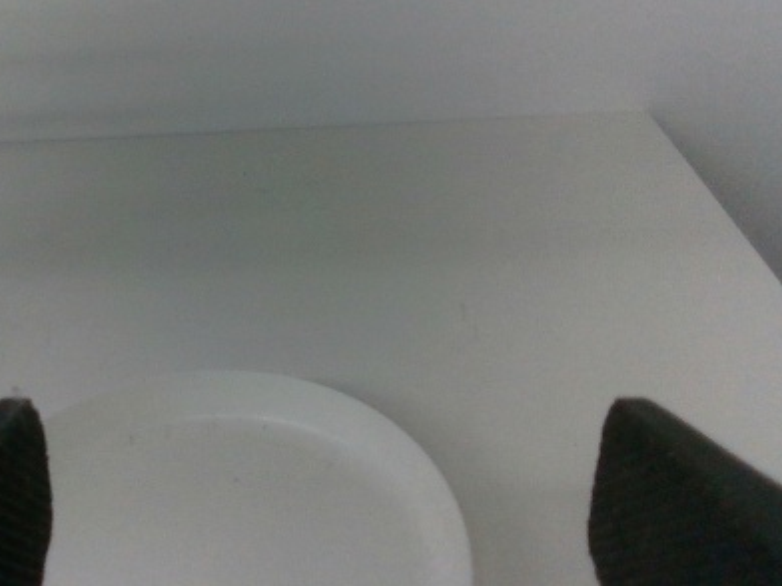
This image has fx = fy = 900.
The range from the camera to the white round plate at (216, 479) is 13.7 inches.
